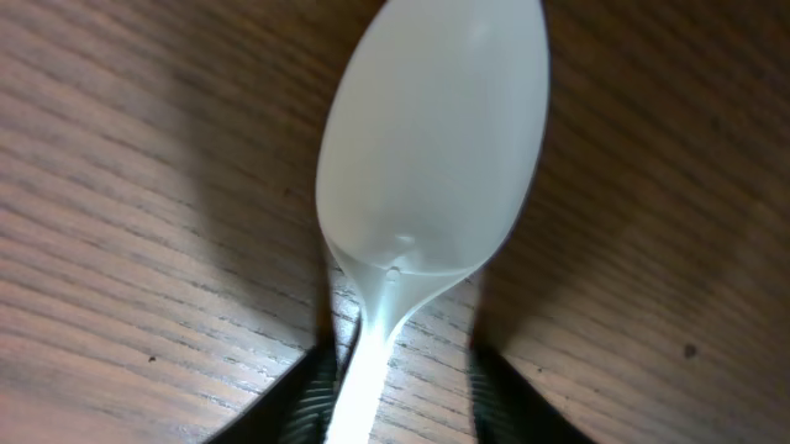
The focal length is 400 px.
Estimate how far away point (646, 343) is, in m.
0.098
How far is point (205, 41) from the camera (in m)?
0.065
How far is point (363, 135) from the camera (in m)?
0.068
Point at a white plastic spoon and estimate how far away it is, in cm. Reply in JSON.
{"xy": [435, 133], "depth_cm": 6.8}
